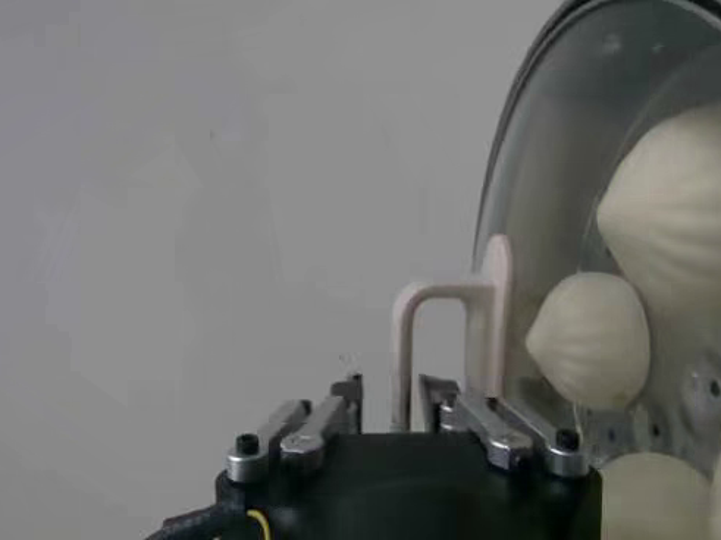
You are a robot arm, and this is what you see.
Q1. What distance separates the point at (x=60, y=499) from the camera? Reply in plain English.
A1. In this image, the depth of the point at (x=60, y=499) is roughly 0.539 meters.

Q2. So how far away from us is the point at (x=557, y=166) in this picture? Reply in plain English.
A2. The distance from the camera to the point at (x=557, y=166) is 0.281 meters.

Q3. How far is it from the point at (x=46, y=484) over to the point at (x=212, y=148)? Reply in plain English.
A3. The point at (x=212, y=148) lies at a distance from the point at (x=46, y=484) of about 0.418 meters.

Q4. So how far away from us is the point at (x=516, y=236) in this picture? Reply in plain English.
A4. The scene depth at the point at (x=516, y=236) is 0.311 meters.

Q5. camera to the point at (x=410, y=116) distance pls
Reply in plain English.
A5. The distance from the camera to the point at (x=410, y=116) is 0.497 meters.

